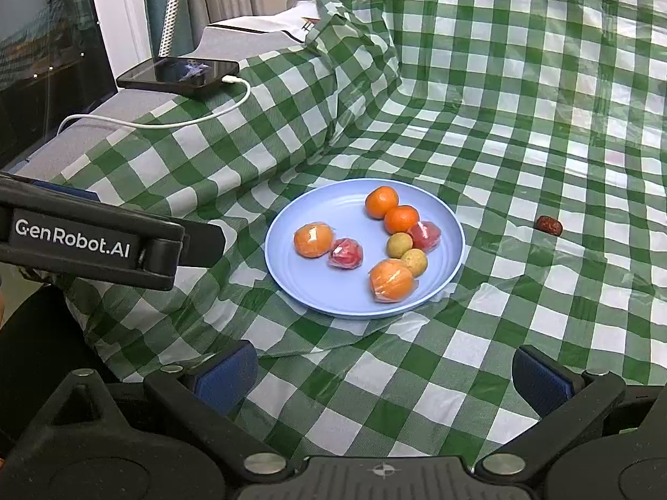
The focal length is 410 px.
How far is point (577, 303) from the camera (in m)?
0.361
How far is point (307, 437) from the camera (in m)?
0.277
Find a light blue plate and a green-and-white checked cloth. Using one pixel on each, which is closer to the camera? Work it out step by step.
Light blue plate: at (329, 290), depth ≈ 38.0 cm
Green-and-white checked cloth: at (598, 63), depth ≈ 53.3 cm
Depths: 38.0 < 53.3
Closer to the camera: light blue plate
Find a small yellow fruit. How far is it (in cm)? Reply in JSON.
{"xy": [399, 244], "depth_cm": 39.9}
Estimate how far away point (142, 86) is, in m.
0.386
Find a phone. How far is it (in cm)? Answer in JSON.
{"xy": [176, 75], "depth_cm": 39.3}
